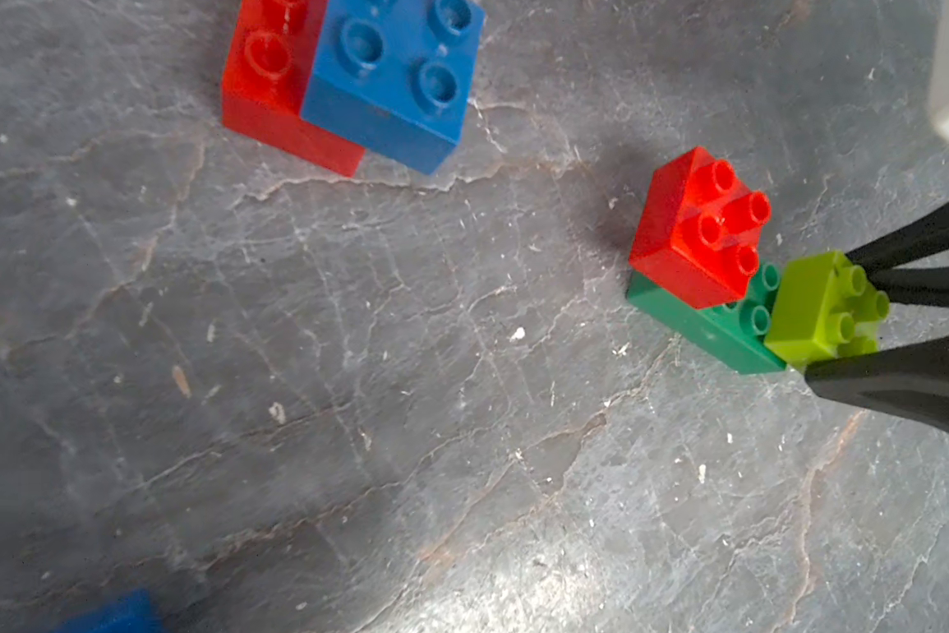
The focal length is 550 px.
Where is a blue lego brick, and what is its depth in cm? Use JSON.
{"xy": [399, 34], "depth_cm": 11.6}
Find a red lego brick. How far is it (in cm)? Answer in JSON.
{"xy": [263, 76], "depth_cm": 11.7}
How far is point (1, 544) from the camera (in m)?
0.111
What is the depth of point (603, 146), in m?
0.189
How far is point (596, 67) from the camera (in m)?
0.188
